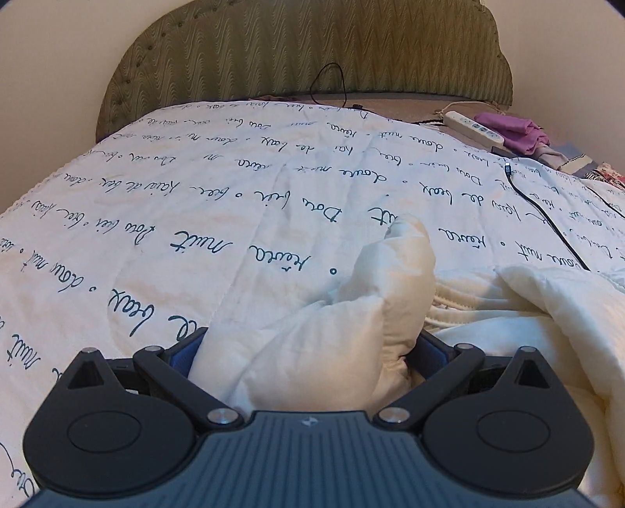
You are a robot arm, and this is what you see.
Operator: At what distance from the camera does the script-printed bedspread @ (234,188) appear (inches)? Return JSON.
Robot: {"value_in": 10.0}
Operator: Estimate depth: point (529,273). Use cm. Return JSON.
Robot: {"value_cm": 12.4}
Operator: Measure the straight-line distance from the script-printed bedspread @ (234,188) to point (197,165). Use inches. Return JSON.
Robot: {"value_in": 3.0}
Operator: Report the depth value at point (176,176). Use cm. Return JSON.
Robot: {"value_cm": 27.3}
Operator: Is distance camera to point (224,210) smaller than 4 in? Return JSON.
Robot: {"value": false}
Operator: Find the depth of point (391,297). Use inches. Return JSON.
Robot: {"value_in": 4.1}
